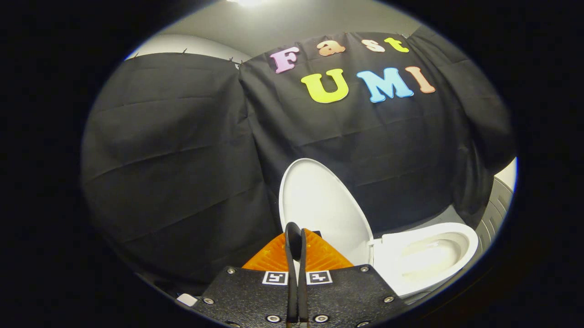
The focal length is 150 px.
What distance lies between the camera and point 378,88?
75.6 centimetres

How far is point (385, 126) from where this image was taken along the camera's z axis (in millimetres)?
811

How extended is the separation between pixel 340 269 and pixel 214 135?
924 millimetres

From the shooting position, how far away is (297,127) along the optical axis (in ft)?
3.077

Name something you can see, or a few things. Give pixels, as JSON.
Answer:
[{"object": "white toilet bowl", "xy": [429, 257]}, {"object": "white toilet lid", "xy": [319, 205]}]

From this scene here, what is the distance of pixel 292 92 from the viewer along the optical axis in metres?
0.891

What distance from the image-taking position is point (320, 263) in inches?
3.48

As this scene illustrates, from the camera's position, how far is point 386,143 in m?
0.834

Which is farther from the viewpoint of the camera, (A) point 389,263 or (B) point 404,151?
(B) point 404,151

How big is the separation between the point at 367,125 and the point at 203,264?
1374 millimetres

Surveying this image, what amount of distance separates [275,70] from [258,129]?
554mm

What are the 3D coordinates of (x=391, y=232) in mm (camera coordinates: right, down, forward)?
(771, 591, 963)

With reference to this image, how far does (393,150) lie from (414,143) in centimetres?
18.4

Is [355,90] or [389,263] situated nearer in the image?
[389,263]

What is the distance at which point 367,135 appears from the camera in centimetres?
85.1

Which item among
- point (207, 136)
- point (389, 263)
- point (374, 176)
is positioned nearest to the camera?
point (389, 263)

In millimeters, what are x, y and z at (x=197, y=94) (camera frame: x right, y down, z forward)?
(-631, -540, 664)

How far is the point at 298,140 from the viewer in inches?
37.01
